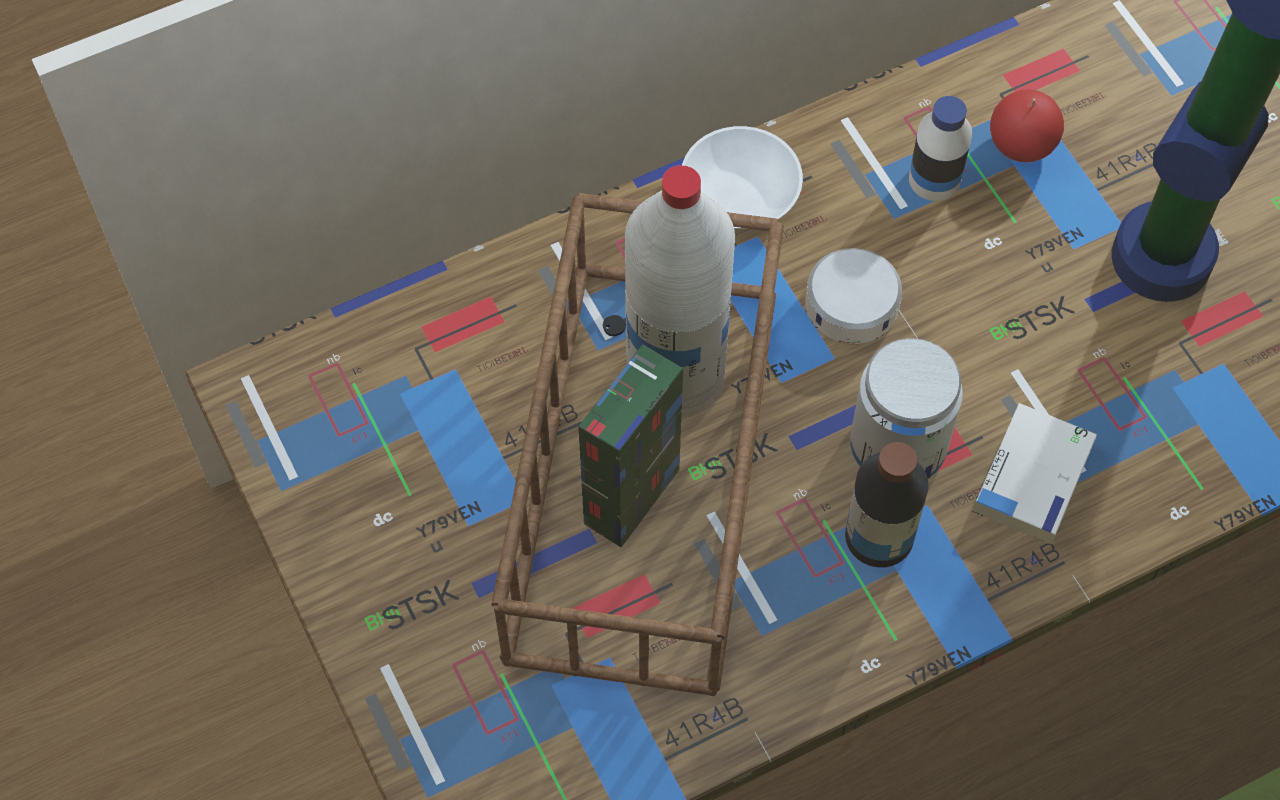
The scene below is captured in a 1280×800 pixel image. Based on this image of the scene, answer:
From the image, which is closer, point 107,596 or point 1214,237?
point 1214,237

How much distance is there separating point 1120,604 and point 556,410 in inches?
37.66

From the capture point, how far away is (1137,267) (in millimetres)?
1923

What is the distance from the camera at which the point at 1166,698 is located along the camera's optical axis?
249.0 cm

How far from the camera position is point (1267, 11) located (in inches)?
62.39

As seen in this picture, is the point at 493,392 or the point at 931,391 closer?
the point at 931,391

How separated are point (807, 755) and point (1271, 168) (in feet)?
2.85

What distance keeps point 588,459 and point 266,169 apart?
0.60 m

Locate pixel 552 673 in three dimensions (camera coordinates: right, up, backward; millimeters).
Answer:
(-73, -228, -1779)

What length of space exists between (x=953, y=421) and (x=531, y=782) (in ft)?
1.50

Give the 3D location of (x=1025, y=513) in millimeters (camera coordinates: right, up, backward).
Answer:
(329, -97, -1823)

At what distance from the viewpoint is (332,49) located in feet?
6.66

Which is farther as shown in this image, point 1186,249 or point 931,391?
point 1186,249

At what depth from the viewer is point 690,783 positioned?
1735mm

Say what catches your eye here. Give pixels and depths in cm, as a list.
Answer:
- bowl [747, 171]: 200.7 cm
- bottle [886, 506]: 172.7 cm

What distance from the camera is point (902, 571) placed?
182.2 centimetres

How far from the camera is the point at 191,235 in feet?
7.11

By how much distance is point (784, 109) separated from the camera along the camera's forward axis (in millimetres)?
2520
